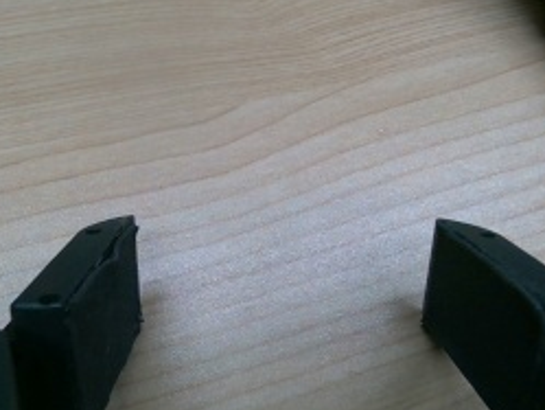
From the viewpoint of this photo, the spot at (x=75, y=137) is 5.1 in away.
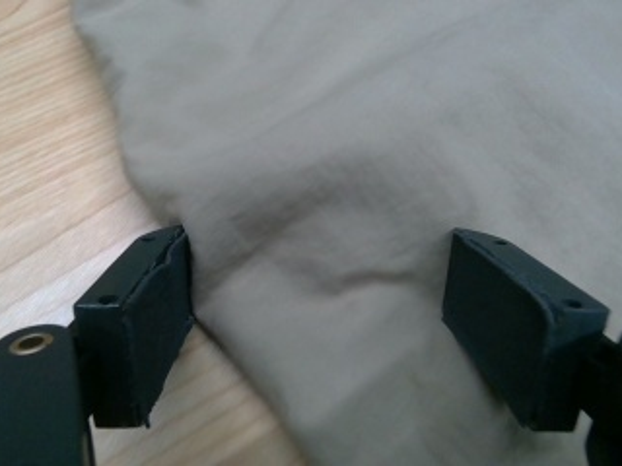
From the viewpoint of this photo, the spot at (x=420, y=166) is 4.6 in away.
